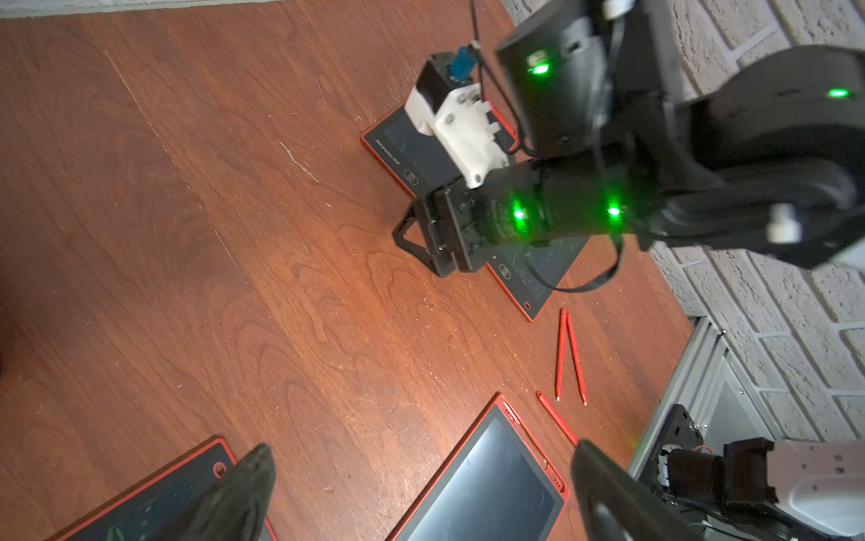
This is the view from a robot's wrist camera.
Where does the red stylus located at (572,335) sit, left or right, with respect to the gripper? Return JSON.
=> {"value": "right"}
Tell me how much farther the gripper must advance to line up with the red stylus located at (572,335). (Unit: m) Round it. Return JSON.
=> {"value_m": 0.27}
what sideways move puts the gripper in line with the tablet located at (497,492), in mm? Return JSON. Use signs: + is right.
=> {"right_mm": 74}
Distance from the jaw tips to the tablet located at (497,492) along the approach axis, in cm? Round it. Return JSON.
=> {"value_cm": 13}
